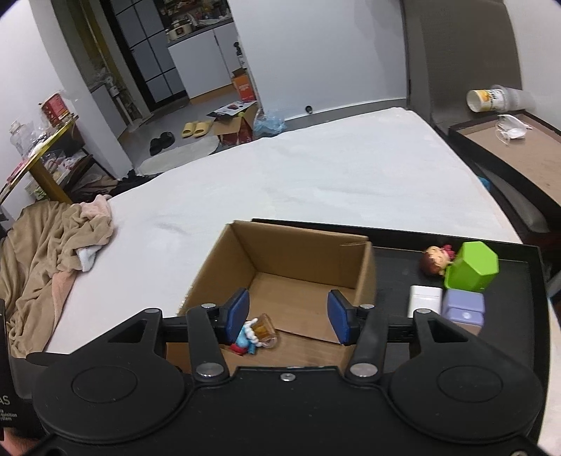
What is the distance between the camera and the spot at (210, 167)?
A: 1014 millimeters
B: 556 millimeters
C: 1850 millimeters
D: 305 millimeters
B

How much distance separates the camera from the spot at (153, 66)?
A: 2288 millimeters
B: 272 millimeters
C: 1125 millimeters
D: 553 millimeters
A

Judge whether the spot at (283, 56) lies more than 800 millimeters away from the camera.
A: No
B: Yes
B

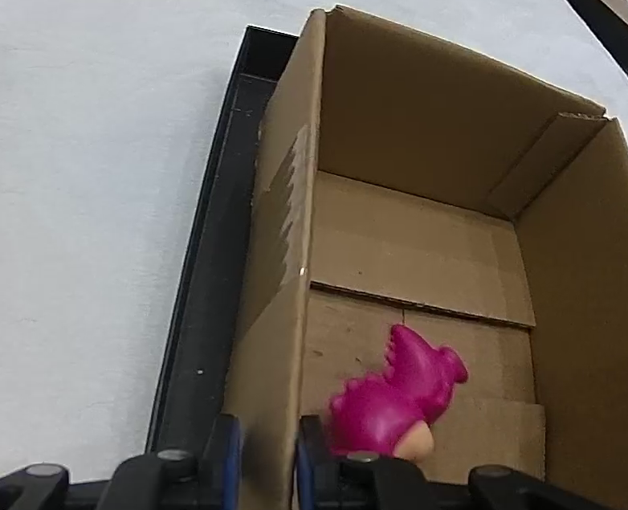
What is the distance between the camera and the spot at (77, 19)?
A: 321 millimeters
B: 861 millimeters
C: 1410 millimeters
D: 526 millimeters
A

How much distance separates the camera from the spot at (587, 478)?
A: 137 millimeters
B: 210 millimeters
B

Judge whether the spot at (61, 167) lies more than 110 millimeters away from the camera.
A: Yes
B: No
A

